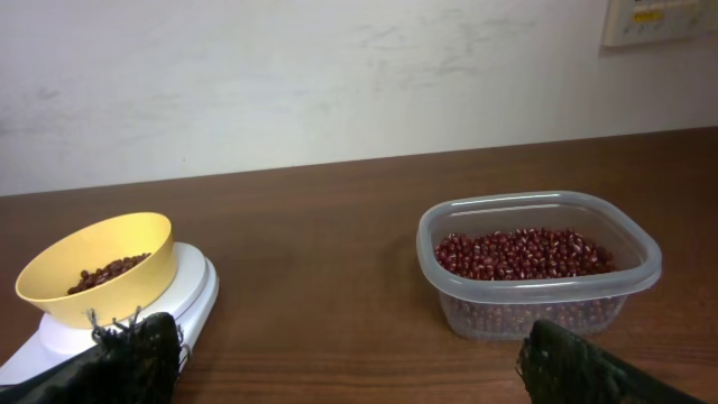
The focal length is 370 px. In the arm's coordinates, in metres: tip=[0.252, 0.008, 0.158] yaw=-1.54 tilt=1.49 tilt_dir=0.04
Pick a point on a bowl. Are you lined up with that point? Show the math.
Bowl: at (130, 235)
Spot straight below the gripper: below the image
Gap right in the image ≈ -0.244 m
Gap up in the image ≈ 0.238 m
Image right, in the arm's axes = (cos(yaw), sin(yaw)) = (cos(-1.54), sin(-1.54)) = (0.031, -1.000)
Image up, in the arm's axes = (-sin(yaw), cos(yaw)) = (1.000, 0.031)
Move = gap right × image right + gap up × image up = -0.244 × (0.031, -1.000) + 0.238 × (1.000, 0.031) = (0.230, 0.251) m
Target = tip + move = (0.252, 0.008) + (0.230, 0.251) = (0.482, 0.259) m
Length of the move = √(0.230² + 0.251²) = 0.340 m
Lined up (within 0.02 m)? 0.340 ≥ 0.02, so no
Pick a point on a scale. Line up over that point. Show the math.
Scale: at (58, 341)
Spot straight below the gripper: below the image
Gap right in the image ≈ -0.265 m
Gap up in the image ≈ 0.136 m
Image right, in the arm's axes = (cos(yaw), sin(yaw)) = (cos(-1.54), sin(-1.54)) = (0.031, -1.000)
Image up, in the arm's axes = (-sin(yaw), cos(yaw)) = (1.000, 0.031)
Move = gap right × image right + gap up × image up = -0.265 × (0.031, -1.000) + 0.136 × (1.000, 0.031) = (0.128, 0.269) m
Target = tip + move = (0.252, 0.008) + (0.128, 0.269) = (0.380, 0.277) m
Length of the move = √(0.128² + 0.269²) = 0.298 m
Lined up to begin with (within 0.02 m)? 0.298 ≥ 0.02, so no
